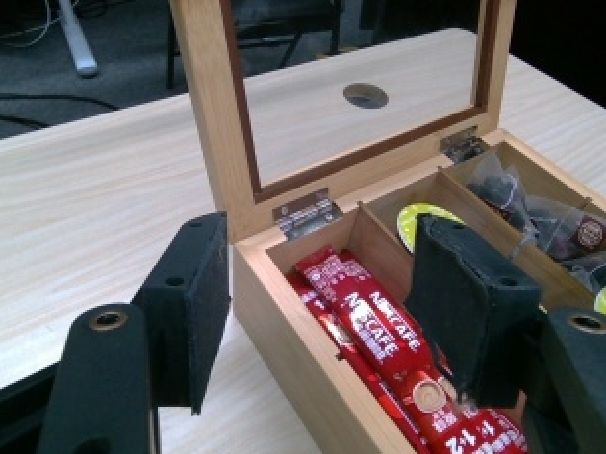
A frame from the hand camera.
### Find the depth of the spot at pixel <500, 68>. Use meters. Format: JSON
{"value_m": 0.302}

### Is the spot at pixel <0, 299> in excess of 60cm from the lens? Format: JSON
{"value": false}

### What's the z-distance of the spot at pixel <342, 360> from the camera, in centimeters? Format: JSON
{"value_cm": 19.1}

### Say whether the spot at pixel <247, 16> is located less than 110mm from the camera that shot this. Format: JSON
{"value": false}

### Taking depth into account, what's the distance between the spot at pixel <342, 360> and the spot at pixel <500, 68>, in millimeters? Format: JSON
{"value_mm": 236}

